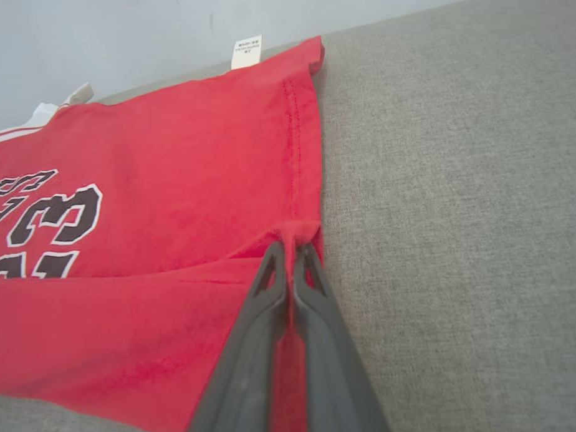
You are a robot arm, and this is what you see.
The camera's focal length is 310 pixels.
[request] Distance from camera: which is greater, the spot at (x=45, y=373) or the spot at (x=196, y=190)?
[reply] the spot at (x=196, y=190)
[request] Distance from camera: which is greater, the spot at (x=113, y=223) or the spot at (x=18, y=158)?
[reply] the spot at (x=18, y=158)
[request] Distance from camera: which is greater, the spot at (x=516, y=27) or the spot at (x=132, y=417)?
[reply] the spot at (x=516, y=27)
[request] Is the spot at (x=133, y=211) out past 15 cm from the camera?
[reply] yep
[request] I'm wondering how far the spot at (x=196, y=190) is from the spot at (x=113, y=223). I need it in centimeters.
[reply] 6 cm
